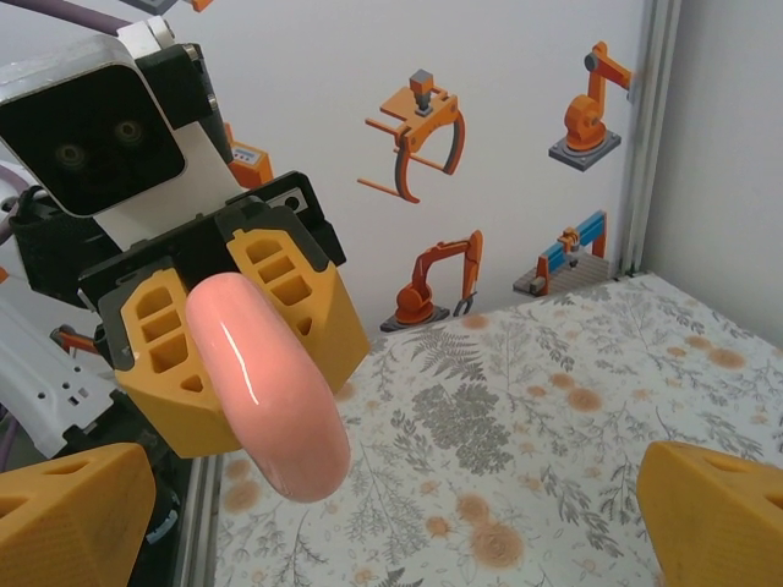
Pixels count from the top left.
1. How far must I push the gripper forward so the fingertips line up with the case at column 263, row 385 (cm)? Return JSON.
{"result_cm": 1.1}
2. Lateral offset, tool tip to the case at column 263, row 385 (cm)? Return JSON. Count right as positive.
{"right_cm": -2.7}
